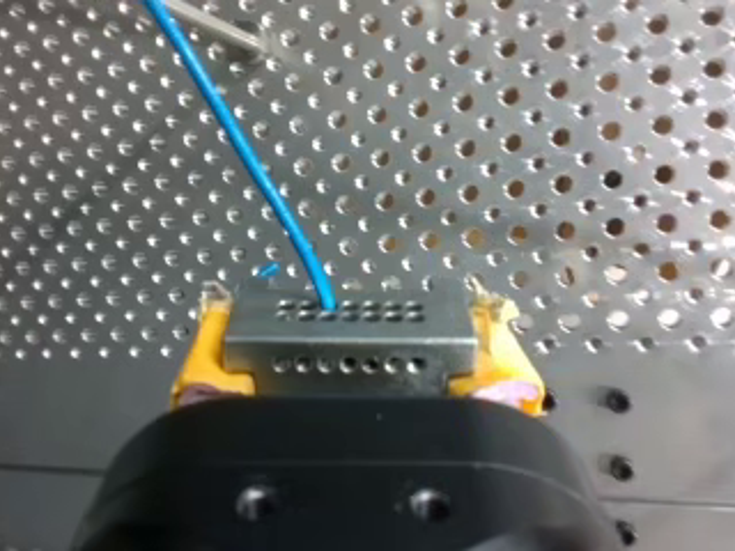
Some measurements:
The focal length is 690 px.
[request] Range to the connector @ (350, 338)?
[reply] 12 cm
[request] The point at (83, 322) is how far from the connector @ (350, 338)?
[reply] 31 cm
[request] Can you tell me which is farther away, the point at (625, 148) or the point at (83, 322)?
[reply] The point at (83, 322)
[request] Distance of the point at (435, 446) from the lens?
[reply] 8 cm
[request] What depth does the camera see the point at (28, 53) at?
[reply] 38 cm
